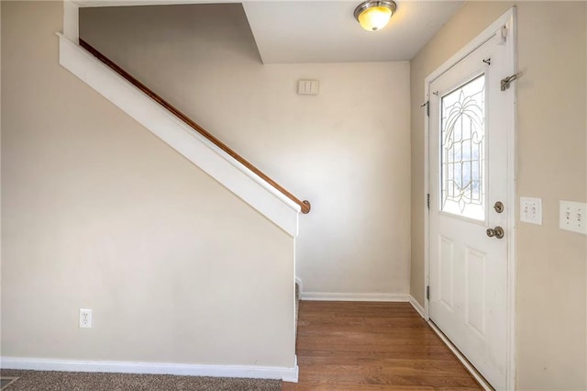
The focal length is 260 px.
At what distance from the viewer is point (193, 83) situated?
2482 millimetres

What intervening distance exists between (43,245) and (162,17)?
2.22 meters

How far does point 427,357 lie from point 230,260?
1421 mm

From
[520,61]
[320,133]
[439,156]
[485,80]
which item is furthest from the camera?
[320,133]

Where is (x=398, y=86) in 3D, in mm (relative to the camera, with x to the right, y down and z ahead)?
(976, -1010, 2428)

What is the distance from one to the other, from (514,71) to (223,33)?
2.30 m

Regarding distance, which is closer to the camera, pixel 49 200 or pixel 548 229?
pixel 548 229

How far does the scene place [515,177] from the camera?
48.9 inches

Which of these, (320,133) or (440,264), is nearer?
(440,264)

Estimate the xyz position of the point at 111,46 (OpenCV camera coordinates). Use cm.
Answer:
(-176, -144, 252)

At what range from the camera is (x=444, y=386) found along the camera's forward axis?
1459 mm

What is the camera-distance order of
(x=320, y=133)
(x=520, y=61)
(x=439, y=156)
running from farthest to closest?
(x=320, y=133), (x=439, y=156), (x=520, y=61)

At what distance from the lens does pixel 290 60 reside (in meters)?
2.37

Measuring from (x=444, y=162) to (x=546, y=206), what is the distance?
862mm

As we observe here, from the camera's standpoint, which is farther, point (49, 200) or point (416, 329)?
point (416, 329)

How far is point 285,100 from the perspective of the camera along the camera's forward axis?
8.04 ft

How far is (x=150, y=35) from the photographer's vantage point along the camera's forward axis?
2.51 meters

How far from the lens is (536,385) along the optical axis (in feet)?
3.78

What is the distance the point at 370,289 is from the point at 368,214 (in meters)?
0.72

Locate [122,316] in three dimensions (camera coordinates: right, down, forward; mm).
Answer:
(-1002, 707, 1530)

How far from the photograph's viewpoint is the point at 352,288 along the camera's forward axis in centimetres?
250

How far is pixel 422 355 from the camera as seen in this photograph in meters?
1.71

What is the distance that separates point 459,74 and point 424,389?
1894mm
